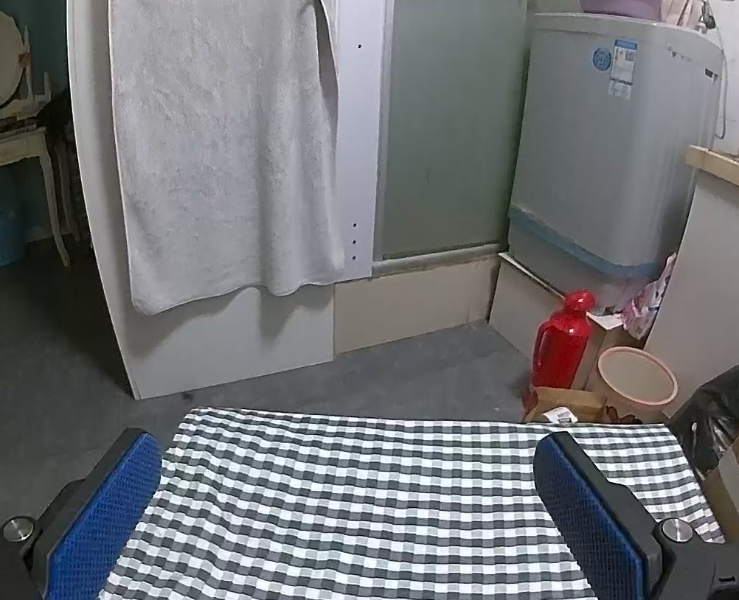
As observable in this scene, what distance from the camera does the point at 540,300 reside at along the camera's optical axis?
4.366 ft

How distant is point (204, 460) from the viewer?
15.66 inches

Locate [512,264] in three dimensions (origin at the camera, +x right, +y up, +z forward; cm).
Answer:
(46.2, 11.3, 141.5)

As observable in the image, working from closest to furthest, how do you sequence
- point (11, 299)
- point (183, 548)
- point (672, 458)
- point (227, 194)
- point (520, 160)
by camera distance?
point (183, 548) → point (672, 458) → point (227, 194) → point (520, 160) → point (11, 299)

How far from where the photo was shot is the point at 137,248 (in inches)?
35.54

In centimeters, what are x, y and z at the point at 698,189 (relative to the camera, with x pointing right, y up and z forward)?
(79.6, 26.8, 86.5)

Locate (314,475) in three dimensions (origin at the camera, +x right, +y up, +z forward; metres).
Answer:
(-0.051, -0.167, 0.410)

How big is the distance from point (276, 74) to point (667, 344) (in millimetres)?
1169

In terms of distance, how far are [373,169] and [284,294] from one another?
0.407 metres

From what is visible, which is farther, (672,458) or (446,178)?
(446,178)

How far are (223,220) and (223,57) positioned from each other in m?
0.375

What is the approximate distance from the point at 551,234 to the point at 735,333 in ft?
1.954

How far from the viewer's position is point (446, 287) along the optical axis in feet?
4.846

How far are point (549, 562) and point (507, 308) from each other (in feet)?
4.013

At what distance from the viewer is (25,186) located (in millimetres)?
1936

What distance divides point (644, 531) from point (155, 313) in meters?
1.091

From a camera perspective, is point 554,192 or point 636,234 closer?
point 636,234

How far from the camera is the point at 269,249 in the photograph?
1080mm

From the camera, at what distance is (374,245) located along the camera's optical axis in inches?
51.55

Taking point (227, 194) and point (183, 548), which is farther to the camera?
point (227, 194)

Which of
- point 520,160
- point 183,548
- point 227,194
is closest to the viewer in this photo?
point 183,548

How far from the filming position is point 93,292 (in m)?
1.688

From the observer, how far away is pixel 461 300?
1533 mm
